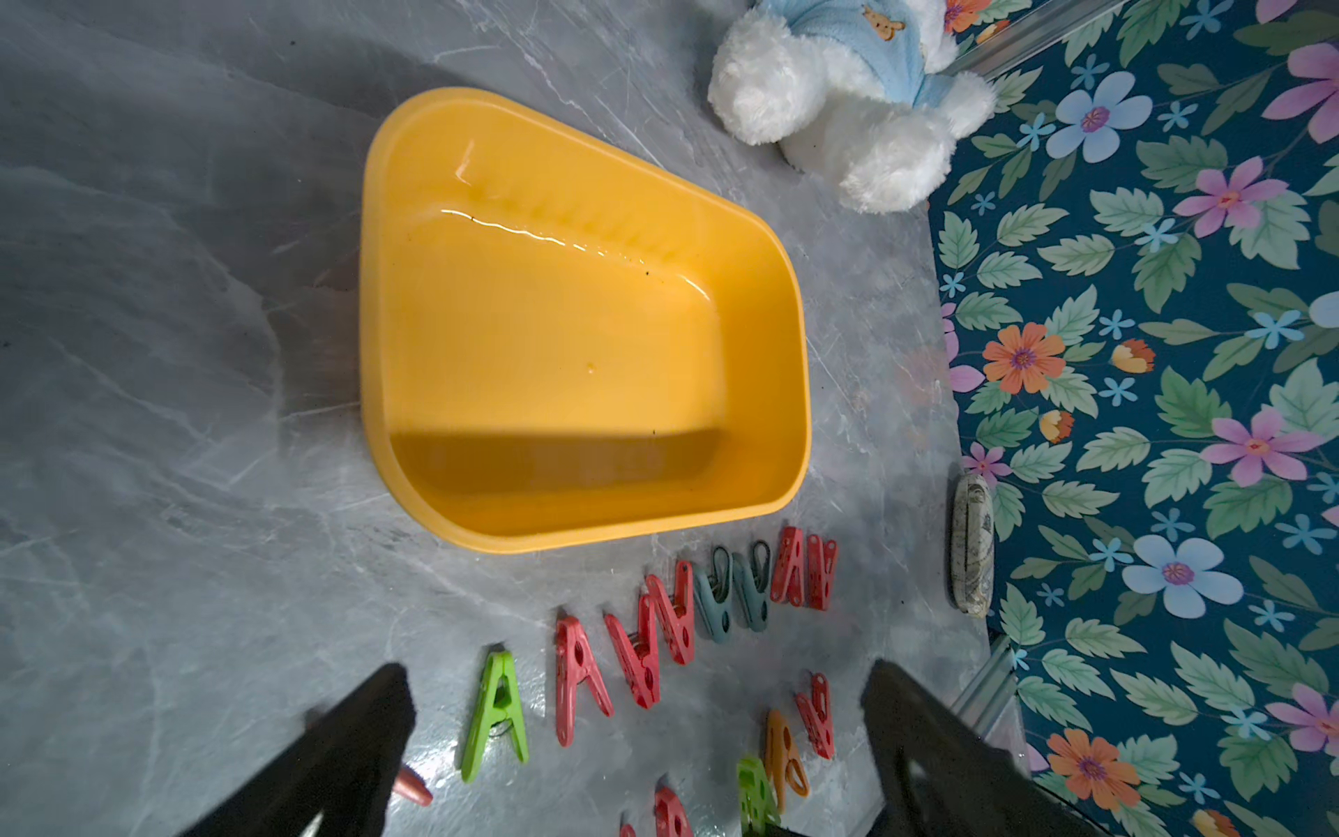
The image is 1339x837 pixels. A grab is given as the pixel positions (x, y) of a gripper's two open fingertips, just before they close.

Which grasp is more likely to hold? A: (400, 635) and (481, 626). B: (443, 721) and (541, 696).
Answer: B

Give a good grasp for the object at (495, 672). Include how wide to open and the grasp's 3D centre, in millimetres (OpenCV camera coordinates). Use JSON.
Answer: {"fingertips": [[448, 717], [540, 702]], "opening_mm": 45, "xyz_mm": [-71, 128, 221]}

